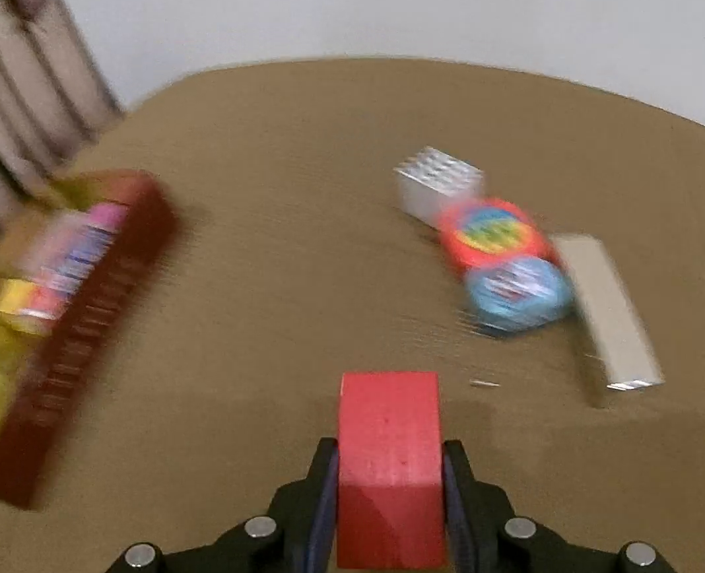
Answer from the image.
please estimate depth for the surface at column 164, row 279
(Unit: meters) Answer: 0.242 m, roughly.
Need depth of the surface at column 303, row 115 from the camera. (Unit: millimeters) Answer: The depth is 343 mm.
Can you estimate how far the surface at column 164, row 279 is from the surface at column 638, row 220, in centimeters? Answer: It's about 29.2 cm.
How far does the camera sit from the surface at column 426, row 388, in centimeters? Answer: Depth: 11.4 cm.
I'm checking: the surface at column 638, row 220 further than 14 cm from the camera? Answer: Yes.
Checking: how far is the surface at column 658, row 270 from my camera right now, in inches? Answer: Roughly 6.7 in from the viewpoint.
